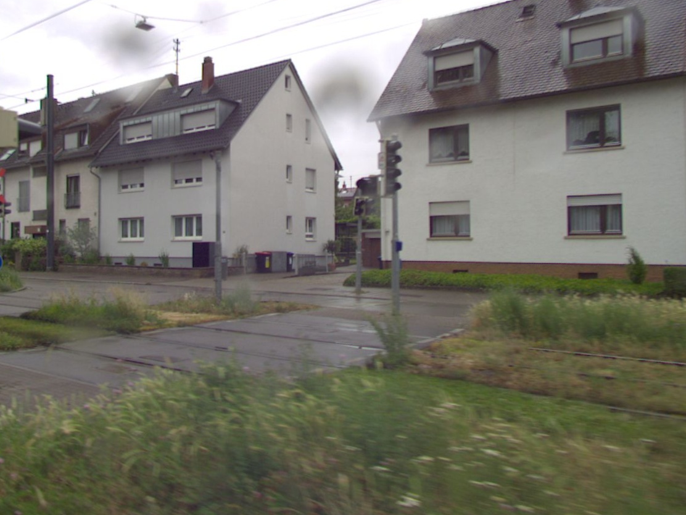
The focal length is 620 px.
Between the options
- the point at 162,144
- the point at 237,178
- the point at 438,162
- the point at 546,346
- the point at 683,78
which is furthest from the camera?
the point at 162,144

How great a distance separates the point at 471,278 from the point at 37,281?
2126cm

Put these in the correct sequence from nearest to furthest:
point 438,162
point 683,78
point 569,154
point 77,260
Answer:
point 683,78 < point 569,154 < point 438,162 < point 77,260

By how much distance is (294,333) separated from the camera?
10867 mm

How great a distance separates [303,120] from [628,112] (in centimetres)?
1832

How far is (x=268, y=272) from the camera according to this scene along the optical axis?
31338 mm

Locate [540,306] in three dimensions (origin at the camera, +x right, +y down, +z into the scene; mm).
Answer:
(3305, 801, 11310)

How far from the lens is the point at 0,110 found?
561cm

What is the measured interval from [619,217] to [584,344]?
13.2 m

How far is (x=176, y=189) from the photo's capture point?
31.8 m

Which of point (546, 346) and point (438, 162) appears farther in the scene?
point (438, 162)

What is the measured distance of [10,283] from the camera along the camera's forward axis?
20.2m

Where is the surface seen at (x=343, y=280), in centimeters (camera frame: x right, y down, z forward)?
(-4, 95, 2764)

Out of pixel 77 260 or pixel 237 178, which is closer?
pixel 237 178

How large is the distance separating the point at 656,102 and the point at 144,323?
17260 mm

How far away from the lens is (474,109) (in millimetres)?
23232

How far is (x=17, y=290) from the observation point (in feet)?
65.2

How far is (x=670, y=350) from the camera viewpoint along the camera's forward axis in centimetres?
920

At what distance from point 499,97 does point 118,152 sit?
22.1 meters

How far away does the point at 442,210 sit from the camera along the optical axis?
24041 millimetres

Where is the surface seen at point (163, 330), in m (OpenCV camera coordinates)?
(-3.24, 1.29, 10.79)

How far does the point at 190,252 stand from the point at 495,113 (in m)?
16.2
